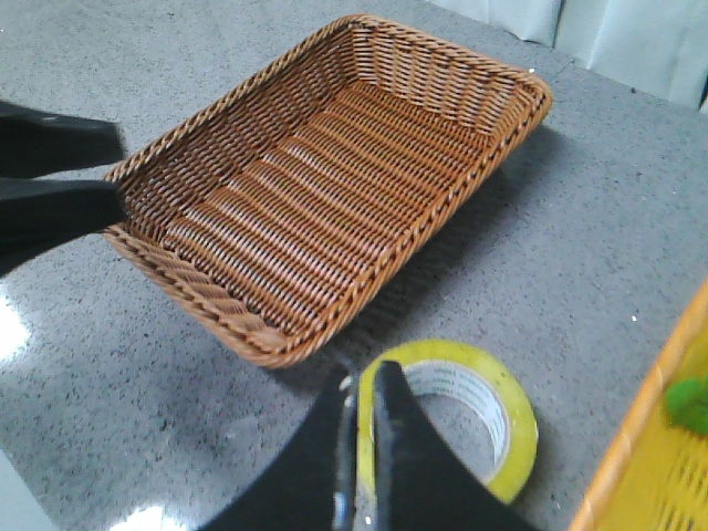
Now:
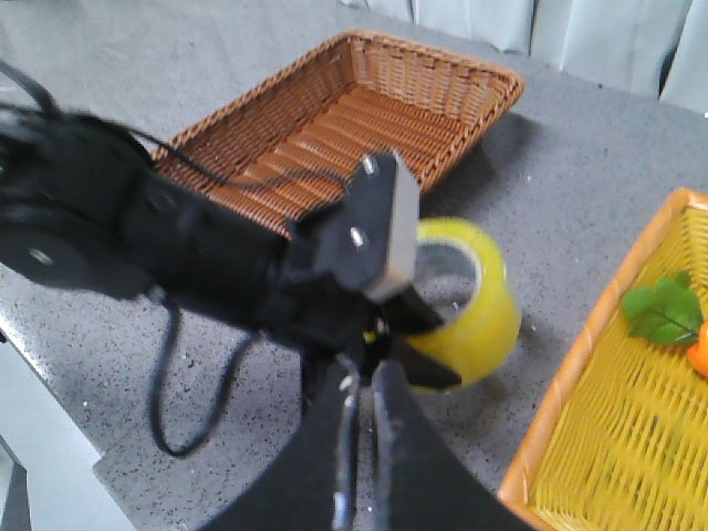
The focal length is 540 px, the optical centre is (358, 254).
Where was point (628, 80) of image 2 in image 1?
[667, 86]
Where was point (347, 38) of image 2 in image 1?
[349, 23]
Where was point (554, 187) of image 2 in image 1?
[579, 218]
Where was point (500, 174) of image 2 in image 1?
[518, 198]
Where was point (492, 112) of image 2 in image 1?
[516, 132]
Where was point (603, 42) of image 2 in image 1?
[642, 44]
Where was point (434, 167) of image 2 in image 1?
[447, 202]
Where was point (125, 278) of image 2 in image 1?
moved
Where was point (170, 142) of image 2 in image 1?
[142, 153]
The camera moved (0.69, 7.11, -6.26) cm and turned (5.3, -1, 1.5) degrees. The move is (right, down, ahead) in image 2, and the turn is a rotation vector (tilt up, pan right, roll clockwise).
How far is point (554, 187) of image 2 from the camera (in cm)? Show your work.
In image 1: (579, 218)
Lens distortion: small
With the camera's turn undone = (579, 218) rotated by (-5.3, 1, -1.5) degrees = (589, 262)
Disparity in y = 262 - 187 = 75 px
Pixels from centre = 262 - 254 = 8 px
Depth = (focal length * move down - pixels from centre * move ahead) / disparity = (540 * 7.11 - 8 * (-6.26)) / 75 = (3839.4 - (-50.08)) / 75 = 3889.48 / 75 = 51.9 cm
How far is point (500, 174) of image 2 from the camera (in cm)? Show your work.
In image 1: (518, 198)
Lens distortion: small
With the camera's turn undone = (518, 198) rotated by (-5.3, 1, -1.5) degrees = (527, 244)
Disparity in y = 244 - 174 = 70 px
Pixels from centre = 244 - 254 = -10 px
Depth = (focal length * move down - pixels from centre * move ahead) / disparity = (540 * 7.11 - (-10) * (-6.26)) / 70 = (3839.4 - 62.6) / 70 = 3776.8 / 70 = 54.0 cm
